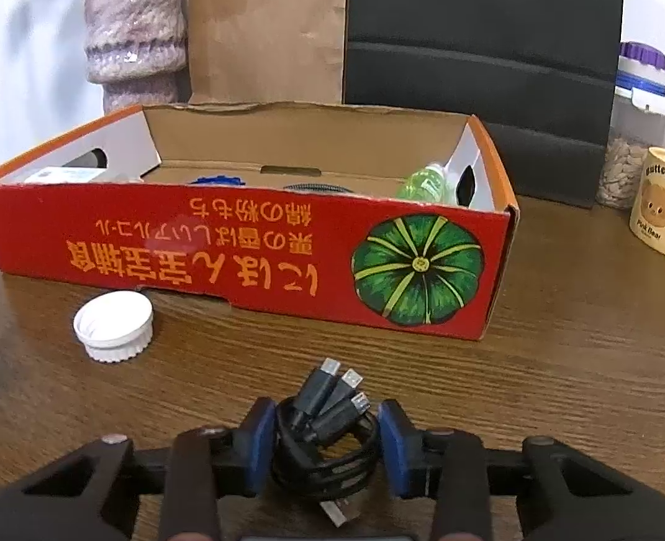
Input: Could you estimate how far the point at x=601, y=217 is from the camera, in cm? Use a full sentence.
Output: Relative to the camera, the point at x=601, y=217 sits at a depth of 38.2 cm.
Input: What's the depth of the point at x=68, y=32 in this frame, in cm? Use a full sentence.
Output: From where the picture was taken, the point at x=68, y=32 is about 58.5 cm away.
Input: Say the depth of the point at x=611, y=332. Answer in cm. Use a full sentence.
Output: The range from the camera to the point at x=611, y=332 is 22.9 cm.
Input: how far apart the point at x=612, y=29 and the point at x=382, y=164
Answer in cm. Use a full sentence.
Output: The actual distance between the point at x=612, y=29 and the point at x=382, y=164 is close to 25.6 cm.
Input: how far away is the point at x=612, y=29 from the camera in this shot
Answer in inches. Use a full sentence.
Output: The depth of the point at x=612, y=29 is 12.3 in.
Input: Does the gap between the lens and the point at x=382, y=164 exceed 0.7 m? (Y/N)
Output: N.
